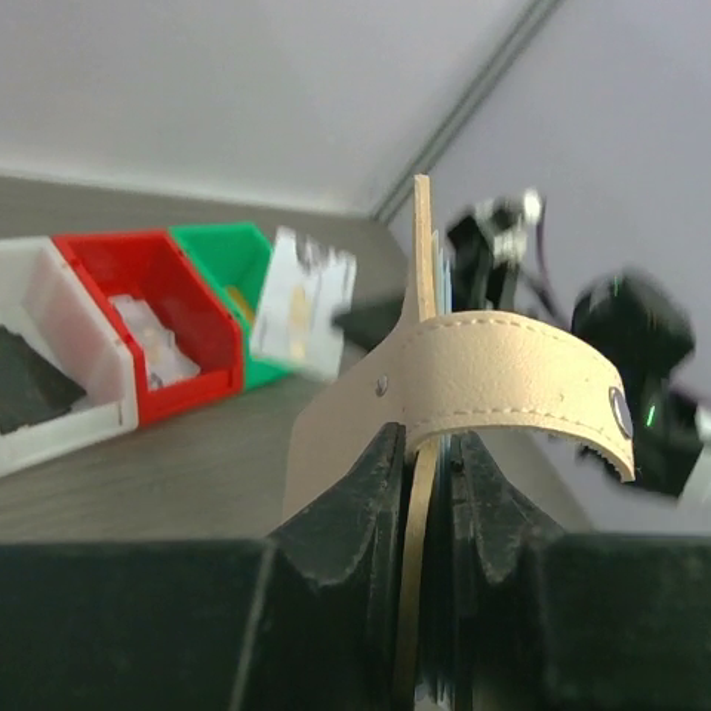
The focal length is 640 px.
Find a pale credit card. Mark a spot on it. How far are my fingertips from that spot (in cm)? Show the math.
Where the fingertips would meet: pixel (424, 436), depth ≈ 14.9 cm
Pale credit card: pixel (311, 274), depth ≈ 39.4 cm
Forward = object depth − fingertip depth = 39.4 − 14.9 = 24.5 cm
Right of the fingertips ≈ -7.3 cm
Down from the fingertips ≈ -7.0 cm
Straight-line distance = √(forward² + right² + down²) = √(24.5² + (-7.3)² + (-7.0)²) = 26.5 cm
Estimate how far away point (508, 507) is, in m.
0.093
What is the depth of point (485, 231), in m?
0.463
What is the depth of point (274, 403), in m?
0.705
